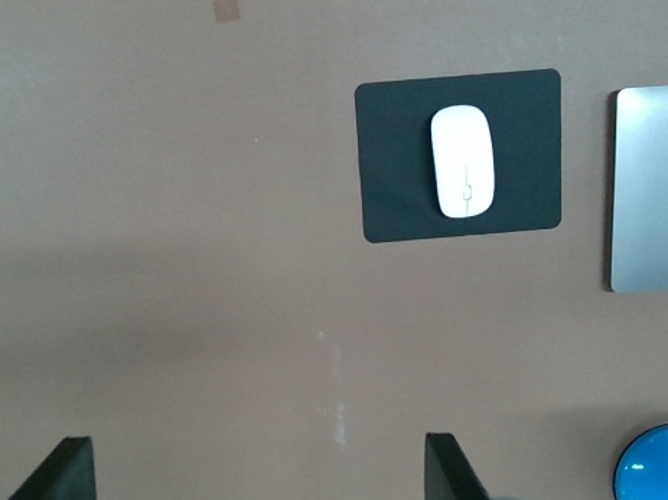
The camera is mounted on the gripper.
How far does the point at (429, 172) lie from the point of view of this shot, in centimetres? It's roughly 57.8 cm from the lens.
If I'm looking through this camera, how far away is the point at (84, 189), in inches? Close to 21.9 in.
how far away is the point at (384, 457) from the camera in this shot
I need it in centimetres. Somewhere near 64.1 cm.
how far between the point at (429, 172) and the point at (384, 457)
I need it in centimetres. ~32.3 cm
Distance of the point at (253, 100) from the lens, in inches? The point at (253, 100) sits about 21.7 in away.
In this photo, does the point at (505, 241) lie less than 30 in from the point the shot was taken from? yes
